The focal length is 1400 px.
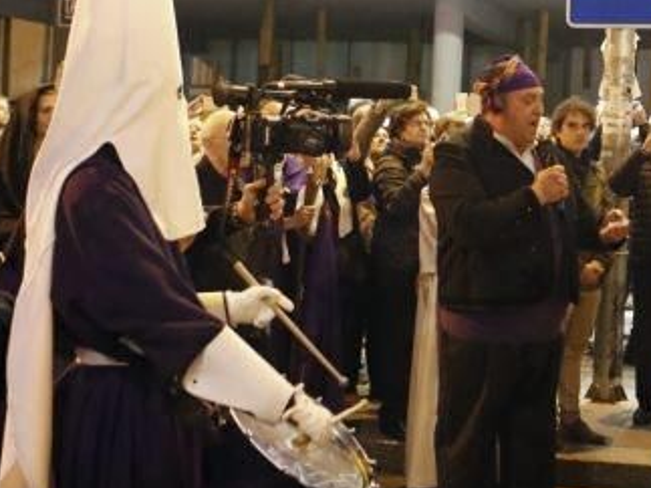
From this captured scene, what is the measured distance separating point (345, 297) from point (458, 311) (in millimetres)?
3591

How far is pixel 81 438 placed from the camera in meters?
3.78

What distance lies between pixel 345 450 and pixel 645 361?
5.57 m

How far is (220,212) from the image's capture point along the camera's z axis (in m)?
5.13

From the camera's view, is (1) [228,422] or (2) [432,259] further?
(2) [432,259]

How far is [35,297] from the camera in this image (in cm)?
377

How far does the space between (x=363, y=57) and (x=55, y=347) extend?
18.9 m

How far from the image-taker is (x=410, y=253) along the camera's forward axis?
874cm

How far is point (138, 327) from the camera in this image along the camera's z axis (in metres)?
3.59

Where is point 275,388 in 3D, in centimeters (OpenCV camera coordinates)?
(-12, 36, 360)

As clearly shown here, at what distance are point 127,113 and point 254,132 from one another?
1893 millimetres

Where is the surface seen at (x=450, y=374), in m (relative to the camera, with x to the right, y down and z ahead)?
(0.54, 0.56, 6.09)

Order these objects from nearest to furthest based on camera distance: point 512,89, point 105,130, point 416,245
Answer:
point 105,130 < point 512,89 < point 416,245

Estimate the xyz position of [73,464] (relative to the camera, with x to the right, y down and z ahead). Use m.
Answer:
(-0.64, 0.57, 3.80)

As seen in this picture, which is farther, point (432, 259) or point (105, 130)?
point (432, 259)

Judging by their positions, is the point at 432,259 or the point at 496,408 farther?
the point at 432,259

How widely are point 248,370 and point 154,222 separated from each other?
1.60 feet

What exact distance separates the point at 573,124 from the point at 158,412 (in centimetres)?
415

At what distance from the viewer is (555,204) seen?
20.0 feet

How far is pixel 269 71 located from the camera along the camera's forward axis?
19.4m

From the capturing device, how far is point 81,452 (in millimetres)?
3777

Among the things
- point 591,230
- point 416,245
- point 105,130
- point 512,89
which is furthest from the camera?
point 416,245

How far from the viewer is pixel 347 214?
365 inches
